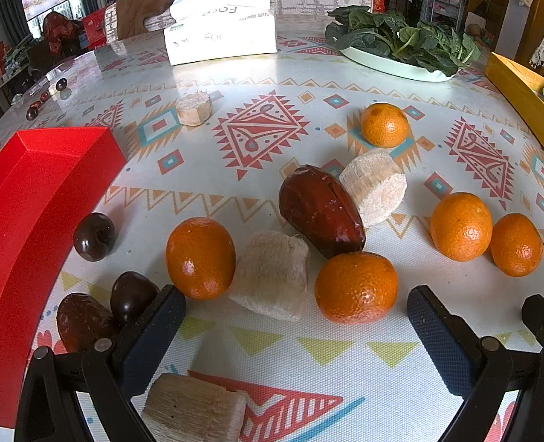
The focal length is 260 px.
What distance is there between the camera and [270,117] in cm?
18.8

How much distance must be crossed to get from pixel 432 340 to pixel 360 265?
4.1 centimetres

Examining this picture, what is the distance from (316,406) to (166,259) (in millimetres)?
82

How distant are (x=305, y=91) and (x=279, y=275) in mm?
179

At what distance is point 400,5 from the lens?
183.7cm

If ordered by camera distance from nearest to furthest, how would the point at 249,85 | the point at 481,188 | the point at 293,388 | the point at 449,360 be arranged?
1. the point at 449,360
2. the point at 293,388
3. the point at 481,188
4. the point at 249,85

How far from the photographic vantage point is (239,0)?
231 millimetres

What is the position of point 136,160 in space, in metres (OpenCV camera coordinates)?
(-0.102, -0.044, 0.175)

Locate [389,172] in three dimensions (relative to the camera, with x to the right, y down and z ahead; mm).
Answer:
(52, -22, 107)

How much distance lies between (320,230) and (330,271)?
2.3cm

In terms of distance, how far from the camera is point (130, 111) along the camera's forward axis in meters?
0.221

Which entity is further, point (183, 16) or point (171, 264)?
point (183, 16)

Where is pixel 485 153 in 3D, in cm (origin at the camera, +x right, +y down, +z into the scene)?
(17.2, -5.4, 15.5)

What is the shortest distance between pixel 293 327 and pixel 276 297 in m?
0.025

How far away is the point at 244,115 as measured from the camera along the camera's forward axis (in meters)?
0.192

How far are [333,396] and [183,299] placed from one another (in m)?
0.075

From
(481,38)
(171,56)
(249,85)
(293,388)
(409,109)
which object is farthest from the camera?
(481,38)

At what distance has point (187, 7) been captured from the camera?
0.232 metres

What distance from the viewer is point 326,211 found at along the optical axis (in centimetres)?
10.5

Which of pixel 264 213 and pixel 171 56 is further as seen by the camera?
pixel 171 56

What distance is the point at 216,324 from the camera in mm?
107

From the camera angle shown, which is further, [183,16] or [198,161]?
[183,16]

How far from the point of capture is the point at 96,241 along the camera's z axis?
11.7 centimetres
